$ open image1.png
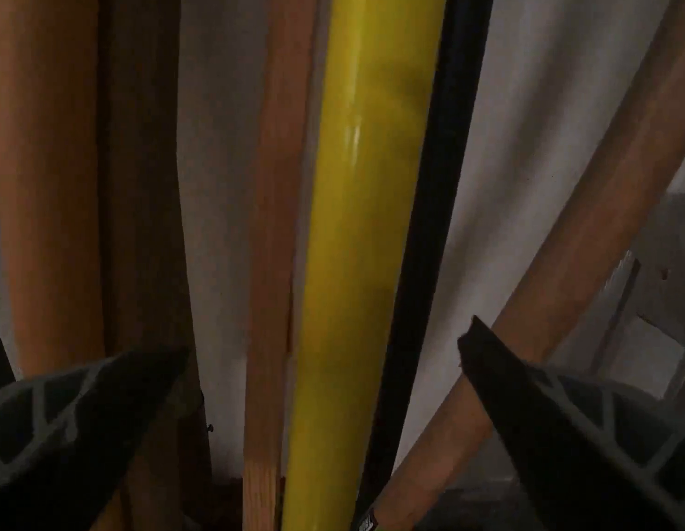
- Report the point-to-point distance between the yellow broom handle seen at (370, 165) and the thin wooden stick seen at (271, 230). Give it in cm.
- The yellow broom handle seen at (370, 165) and the thin wooden stick seen at (271, 230) sit about 12 centimeters from each other.
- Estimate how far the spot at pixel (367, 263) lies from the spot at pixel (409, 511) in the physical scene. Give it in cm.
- The spot at pixel (367, 263) lies at a distance from the spot at pixel (409, 511) of about 25 centimeters.
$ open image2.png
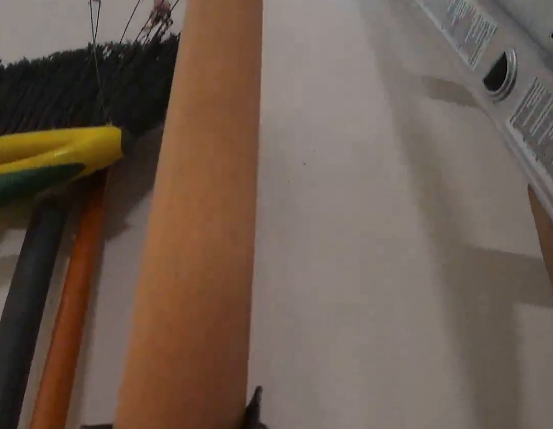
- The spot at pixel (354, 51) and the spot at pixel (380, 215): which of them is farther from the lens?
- From the camera's viewpoint, the farther of the spot at pixel (354, 51) and the spot at pixel (380, 215) is the spot at pixel (354, 51).
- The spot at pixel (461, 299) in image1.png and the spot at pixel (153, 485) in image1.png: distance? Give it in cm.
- The actual distance between the spot at pixel (461, 299) in image1.png and the spot at pixel (153, 485) in image1.png is close to 27 centimeters.
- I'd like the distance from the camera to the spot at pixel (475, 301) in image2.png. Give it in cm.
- By my estimate, the spot at pixel (475, 301) in image2.png is 54 centimeters from the camera.
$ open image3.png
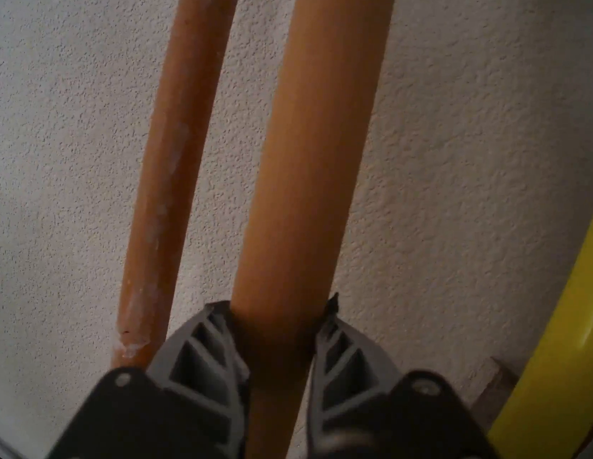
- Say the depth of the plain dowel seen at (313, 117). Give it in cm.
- The photo places the plain dowel seen at (313, 117) at a depth of 9 centimeters.
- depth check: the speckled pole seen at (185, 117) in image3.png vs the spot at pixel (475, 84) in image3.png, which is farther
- Comparing the spot at pixel (475, 84) in image3.png and the speckled pole seen at (185, 117) in image3.png, the more distant object is the spot at pixel (475, 84) in image3.png.
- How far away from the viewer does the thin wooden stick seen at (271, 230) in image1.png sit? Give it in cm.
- The thin wooden stick seen at (271, 230) in image1.png appears at a camera distance of 20 centimeters.
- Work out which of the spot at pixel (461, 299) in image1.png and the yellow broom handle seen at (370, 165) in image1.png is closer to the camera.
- In the depth comparison of the spot at pixel (461, 299) in image1.png and the yellow broom handle seen at (370, 165) in image1.png, the closer one is the yellow broom handle seen at (370, 165) in image1.png.
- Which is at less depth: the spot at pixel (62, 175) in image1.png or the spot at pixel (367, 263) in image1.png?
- Comparing the spot at pixel (62, 175) in image1.png with the spot at pixel (367, 263) in image1.png, the nearer to the camera is the spot at pixel (367, 263) in image1.png.
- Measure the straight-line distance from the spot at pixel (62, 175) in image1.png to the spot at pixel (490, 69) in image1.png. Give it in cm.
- A straight line from the spot at pixel (62, 175) in image1.png to the spot at pixel (490, 69) in image1.png would be 25 centimeters long.
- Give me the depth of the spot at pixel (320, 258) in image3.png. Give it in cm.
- The spot at pixel (320, 258) in image3.png has a depth from the camera of 10 centimeters.
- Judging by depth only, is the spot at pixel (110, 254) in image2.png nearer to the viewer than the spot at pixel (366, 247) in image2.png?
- yep
